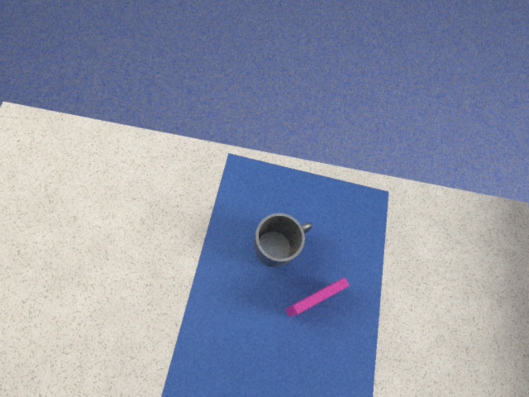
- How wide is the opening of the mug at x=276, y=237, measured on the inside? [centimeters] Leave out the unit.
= 7.1
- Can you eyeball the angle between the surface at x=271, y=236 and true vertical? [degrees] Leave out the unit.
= 89
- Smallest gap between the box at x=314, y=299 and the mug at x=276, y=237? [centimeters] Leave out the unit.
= 6.3
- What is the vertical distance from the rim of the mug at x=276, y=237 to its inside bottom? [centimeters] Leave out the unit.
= 7.8
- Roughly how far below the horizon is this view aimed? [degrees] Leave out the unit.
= 68
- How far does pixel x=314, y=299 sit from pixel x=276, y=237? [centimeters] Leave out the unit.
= 14.1
